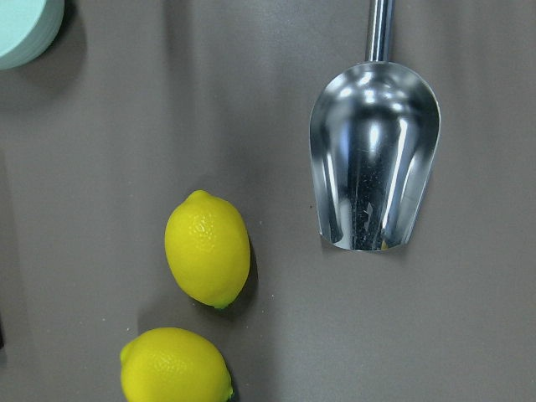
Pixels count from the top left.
the lemon near (207, 242) width - 7 centimetres
